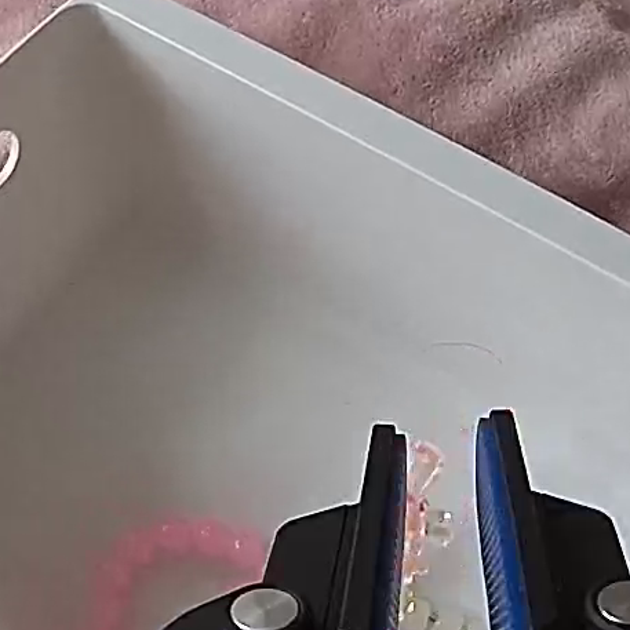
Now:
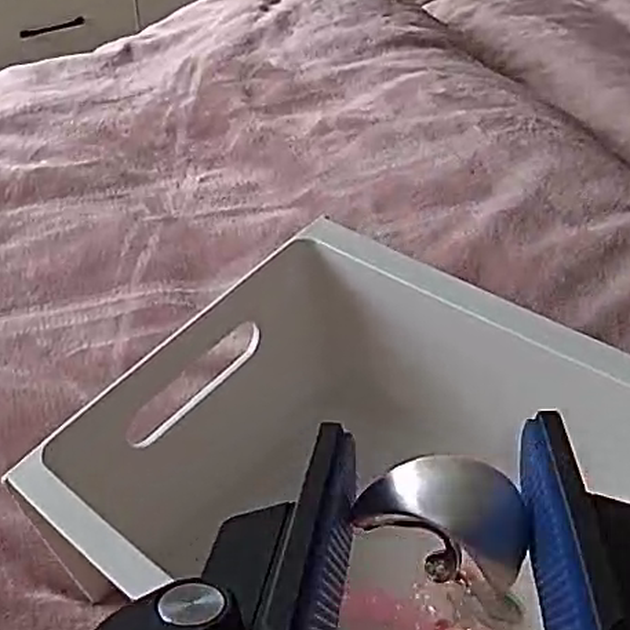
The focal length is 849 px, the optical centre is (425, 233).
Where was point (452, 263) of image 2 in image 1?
[288, 31]
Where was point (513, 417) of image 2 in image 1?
[382, 266]
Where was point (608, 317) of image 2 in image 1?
[501, 117]
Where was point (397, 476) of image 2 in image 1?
moved
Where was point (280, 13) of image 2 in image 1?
out of view
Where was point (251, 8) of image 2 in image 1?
out of view
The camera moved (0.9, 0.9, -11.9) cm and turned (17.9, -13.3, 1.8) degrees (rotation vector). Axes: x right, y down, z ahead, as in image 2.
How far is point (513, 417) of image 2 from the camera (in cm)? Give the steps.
Same point in image 1: (382, 266)
Lens distortion: small
Corrected for the turn = (382, 266) rotated by (-17.9, 13.3, -1.8) degrees = (592, 546)
Disparity in y = 546 - 417 = 129 px
Pixels from centre = 546 - 233 = 313 px
Depth = (focal length · move down - pixels from centre · move ahead) / disparity = (849 · 0.9 - 313 · (-11.9)) / 129 = (764.1 - (-3724.7)) / 129 = 4488.8 / 129 = 34.8 cm
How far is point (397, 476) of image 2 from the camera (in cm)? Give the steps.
Same point in image 1: it moved, so can't triangulate
Depth ≈ 11.4 cm
